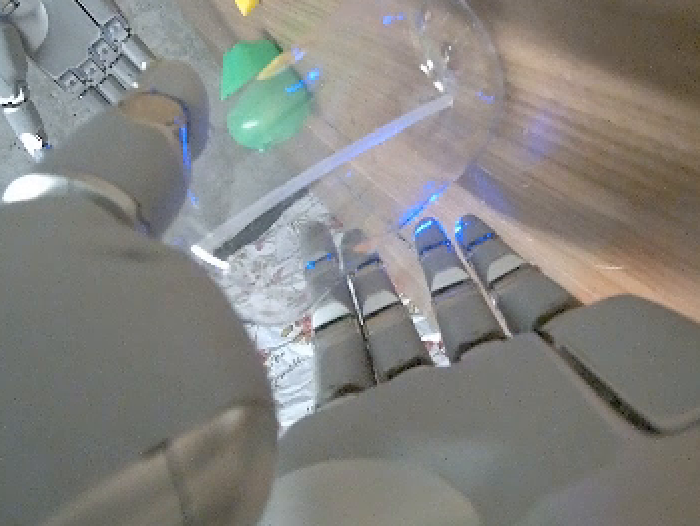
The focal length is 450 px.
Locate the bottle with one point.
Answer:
(259, 77)

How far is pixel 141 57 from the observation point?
0.450 metres

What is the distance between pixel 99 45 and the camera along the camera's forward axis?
1.428 feet

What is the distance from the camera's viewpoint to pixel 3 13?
39.9cm

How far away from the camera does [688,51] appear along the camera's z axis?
3.18 inches

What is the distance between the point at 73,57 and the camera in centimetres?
43.1

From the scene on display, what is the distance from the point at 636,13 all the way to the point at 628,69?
0.49 inches

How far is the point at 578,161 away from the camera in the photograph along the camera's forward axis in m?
0.131

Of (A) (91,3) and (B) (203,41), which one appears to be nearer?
(A) (91,3)

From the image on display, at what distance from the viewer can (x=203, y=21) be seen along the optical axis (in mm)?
670

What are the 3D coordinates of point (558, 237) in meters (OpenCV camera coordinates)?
(0.084, -0.009, 0.171)

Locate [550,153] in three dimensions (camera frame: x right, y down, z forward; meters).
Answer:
(0.066, -0.033, 0.141)

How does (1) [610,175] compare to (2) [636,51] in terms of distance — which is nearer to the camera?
(2) [636,51]

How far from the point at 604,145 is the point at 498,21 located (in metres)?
0.044

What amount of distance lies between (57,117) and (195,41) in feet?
0.879

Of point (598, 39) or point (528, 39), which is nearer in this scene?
point (598, 39)

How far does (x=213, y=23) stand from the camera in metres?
0.604
